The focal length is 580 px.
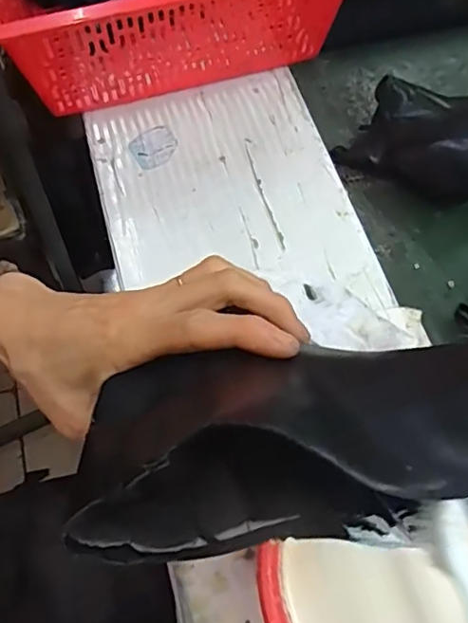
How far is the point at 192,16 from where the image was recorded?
0.51 m

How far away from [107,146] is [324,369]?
430 millimetres

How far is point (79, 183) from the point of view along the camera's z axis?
1.05m

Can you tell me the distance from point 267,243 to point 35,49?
0.27 m

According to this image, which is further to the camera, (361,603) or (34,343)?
(361,603)

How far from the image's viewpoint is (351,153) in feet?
2.03

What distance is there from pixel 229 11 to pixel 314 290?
0.27 meters

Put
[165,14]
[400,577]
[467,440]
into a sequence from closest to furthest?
[467,440] → [400,577] → [165,14]

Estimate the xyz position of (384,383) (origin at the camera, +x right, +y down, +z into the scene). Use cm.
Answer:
(6.1, 2.8, 24.2)

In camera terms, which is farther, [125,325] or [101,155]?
[101,155]

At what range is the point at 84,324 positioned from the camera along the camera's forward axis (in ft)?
0.98

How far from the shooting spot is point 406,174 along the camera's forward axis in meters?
0.61

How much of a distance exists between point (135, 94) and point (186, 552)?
0.49m

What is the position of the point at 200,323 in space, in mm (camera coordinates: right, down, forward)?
(-15, 5, 263)

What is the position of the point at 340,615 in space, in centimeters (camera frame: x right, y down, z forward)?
(7.9, 22.7, 45.5)

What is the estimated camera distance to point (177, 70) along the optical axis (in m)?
0.58

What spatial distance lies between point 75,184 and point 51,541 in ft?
2.37

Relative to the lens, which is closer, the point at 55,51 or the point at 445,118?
the point at 55,51

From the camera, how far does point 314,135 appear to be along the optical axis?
1.960ft

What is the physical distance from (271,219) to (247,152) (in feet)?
0.28

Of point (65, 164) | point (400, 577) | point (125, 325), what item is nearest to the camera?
point (125, 325)

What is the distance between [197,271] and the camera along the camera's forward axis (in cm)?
31.4

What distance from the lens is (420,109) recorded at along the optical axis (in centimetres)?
61.6
